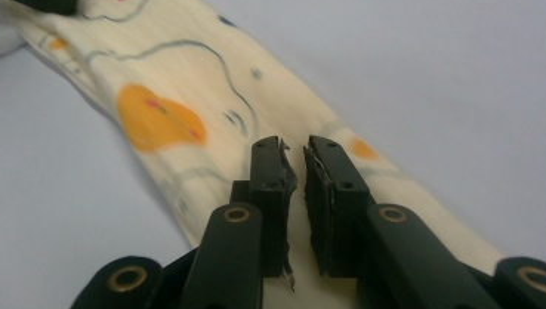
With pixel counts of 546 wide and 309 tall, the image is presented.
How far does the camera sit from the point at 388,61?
0.473ft

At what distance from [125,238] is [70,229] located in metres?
0.03

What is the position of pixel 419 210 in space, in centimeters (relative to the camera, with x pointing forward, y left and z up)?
(8.9, -4.0, -1.5)

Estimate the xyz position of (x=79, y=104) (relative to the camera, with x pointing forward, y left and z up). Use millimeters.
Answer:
(160, 99, 26)

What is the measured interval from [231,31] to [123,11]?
0.07 m

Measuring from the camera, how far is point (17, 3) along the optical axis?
0.18 meters

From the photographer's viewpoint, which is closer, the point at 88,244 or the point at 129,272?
the point at 129,272

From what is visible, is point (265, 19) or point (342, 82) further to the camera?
point (265, 19)

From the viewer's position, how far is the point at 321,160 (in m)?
0.09

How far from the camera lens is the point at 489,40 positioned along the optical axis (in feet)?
0.47

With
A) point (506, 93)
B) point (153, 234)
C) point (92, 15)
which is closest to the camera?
point (153, 234)

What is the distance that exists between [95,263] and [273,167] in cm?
8.1

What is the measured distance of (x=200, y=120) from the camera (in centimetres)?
14.2

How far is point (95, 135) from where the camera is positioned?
5.70 inches

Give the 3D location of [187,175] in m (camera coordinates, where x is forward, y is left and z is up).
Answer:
(0.114, 0.031, -0.007)

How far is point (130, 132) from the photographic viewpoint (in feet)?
0.43

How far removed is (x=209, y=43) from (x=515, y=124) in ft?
0.46

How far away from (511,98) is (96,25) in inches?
8.31

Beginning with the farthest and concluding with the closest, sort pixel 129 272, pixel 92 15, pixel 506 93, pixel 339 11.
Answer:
pixel 92 15, pixel 339 11, pixel 506 93, pixel 129 272

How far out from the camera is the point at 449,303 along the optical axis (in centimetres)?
5.0

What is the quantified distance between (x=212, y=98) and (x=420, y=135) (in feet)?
0.30

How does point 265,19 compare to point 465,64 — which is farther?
point 265,19

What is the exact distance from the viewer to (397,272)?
0.191 ft
